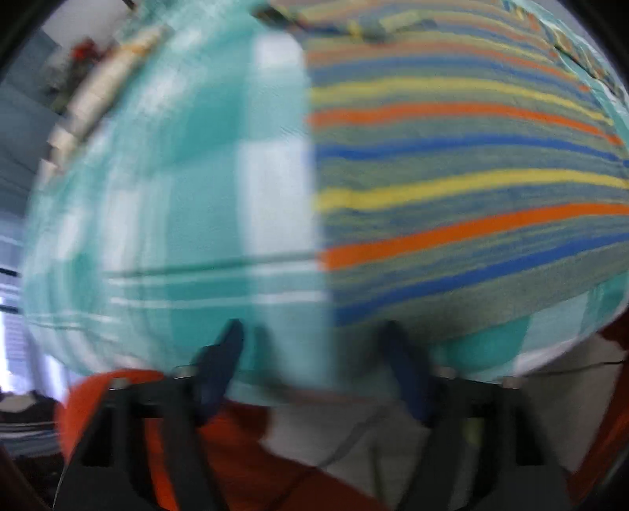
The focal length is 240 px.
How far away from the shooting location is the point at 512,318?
11.2cm

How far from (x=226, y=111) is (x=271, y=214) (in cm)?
10.4

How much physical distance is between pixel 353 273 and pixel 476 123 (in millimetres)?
129

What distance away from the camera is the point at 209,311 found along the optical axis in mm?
138

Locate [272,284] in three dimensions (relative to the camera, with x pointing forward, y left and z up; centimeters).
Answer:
(13.3, 2.1, -1.3)

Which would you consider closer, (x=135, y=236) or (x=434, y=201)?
(x=434, y=201)

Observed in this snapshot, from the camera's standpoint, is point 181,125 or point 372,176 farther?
point 181,125

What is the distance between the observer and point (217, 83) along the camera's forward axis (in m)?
0.17

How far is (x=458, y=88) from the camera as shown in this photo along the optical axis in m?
0.12

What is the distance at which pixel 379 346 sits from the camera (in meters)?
0.12

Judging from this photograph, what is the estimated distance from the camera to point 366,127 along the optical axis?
129 mm

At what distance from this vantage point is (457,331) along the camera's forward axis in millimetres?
119

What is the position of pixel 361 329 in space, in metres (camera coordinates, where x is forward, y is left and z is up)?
(0.127, -0.027, -0.038)

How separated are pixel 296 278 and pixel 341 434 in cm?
63.5

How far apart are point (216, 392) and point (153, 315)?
10.3 centimetres

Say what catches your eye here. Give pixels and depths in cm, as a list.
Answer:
- checked cloth (177, 196): 15.0 cm

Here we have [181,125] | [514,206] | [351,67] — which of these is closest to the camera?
[514,206]

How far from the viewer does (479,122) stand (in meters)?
0.11
